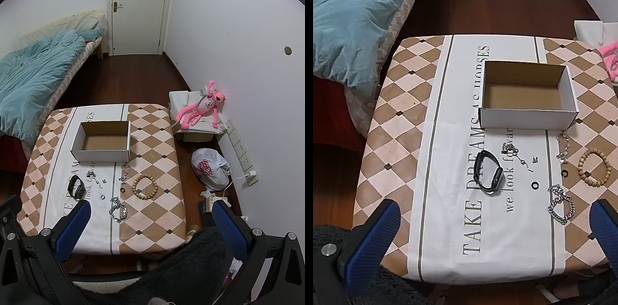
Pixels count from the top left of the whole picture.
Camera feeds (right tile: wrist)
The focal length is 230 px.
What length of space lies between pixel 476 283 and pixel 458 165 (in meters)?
0.220

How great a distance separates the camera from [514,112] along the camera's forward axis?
39.6cm

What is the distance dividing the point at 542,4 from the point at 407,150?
1527mm

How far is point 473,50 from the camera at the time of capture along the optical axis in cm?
55.1

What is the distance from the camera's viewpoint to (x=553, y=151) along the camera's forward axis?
1.396 ft

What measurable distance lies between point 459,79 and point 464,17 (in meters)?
1.057

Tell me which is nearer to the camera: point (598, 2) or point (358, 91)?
point (358, 91)

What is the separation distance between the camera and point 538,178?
407mm

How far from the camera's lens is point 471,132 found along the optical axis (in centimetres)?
45.6

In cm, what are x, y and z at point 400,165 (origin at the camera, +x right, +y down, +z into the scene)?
(-12.6, 2.6, 43.8)

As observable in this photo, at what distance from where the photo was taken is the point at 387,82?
0.527m

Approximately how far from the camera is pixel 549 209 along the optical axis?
0.381m

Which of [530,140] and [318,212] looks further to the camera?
[318,212]

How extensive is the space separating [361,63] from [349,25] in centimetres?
10.9

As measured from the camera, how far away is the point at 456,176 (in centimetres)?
42.1

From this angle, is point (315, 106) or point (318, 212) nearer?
point (315, 106)

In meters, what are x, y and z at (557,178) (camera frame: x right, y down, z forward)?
(0.170, 0.050, 0.403)
